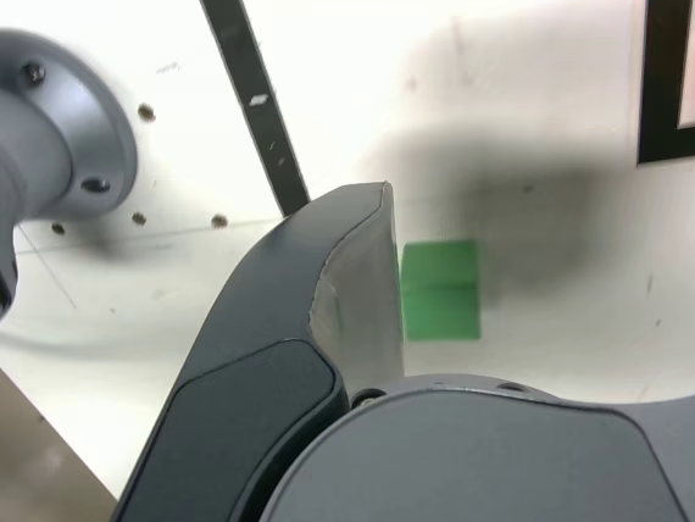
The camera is 22.7 centimeters above the table.
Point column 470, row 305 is 4.0 centimeters above the table.
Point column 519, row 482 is 19.7 centimeters above the table.
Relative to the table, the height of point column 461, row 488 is 19.8 centimeters.
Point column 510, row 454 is 19.4 centimeters above the table.
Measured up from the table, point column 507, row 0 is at 0.0 centimeters.
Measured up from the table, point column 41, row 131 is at 2.9 centimeters.
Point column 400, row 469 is 19.6 centimeters above the table.
